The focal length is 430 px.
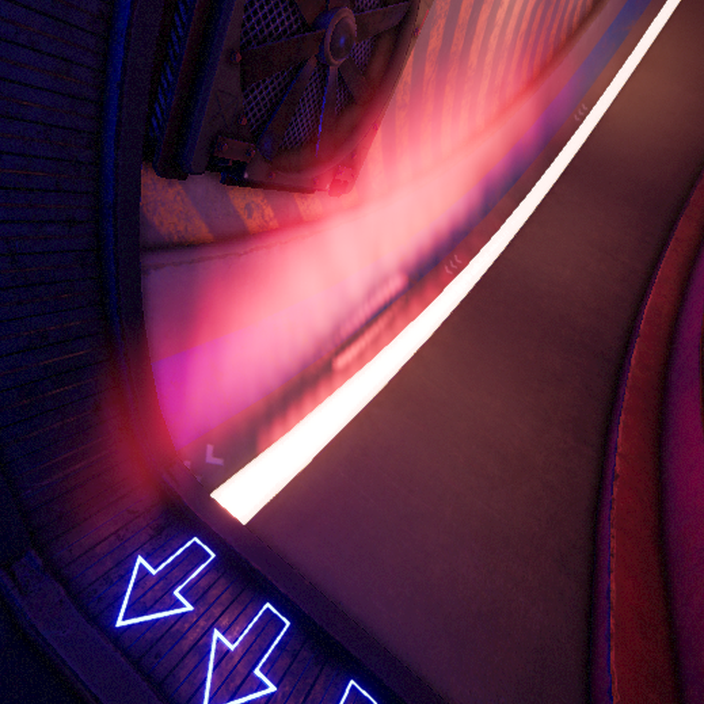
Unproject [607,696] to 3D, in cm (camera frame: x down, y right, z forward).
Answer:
(557, 415, 726)

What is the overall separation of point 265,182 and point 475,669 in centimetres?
902

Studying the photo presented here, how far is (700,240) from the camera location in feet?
68.5

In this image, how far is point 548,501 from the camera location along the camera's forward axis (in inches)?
435

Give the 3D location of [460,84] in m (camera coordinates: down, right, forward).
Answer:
(-10.05, 4.08, 15.61)

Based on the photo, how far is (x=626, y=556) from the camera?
9687mm

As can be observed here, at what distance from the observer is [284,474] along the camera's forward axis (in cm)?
933

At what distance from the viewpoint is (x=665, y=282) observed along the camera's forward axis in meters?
19.2

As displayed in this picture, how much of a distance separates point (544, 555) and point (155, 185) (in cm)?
1071

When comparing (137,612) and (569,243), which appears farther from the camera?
(569,243)

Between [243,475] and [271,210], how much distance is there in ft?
19.0

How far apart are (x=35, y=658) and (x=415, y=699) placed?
4.42 metres

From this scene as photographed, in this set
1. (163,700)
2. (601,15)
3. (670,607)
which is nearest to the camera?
(163,700)

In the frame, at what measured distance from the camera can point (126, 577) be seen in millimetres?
5803

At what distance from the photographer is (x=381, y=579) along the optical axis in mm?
7869

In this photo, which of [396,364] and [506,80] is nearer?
[396,364]

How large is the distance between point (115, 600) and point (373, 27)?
10199 millimetres

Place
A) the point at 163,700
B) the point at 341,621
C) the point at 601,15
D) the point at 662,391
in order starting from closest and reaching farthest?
the point at 163,700, the point at 341,621, the point at 662,391, the point at 601,15

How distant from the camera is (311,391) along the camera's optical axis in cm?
1043

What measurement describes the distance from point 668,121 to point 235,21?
3012 cm

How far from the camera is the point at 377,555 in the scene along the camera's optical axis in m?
8.23

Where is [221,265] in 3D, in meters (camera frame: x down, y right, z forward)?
(-1.69, -2.50, 8.36)
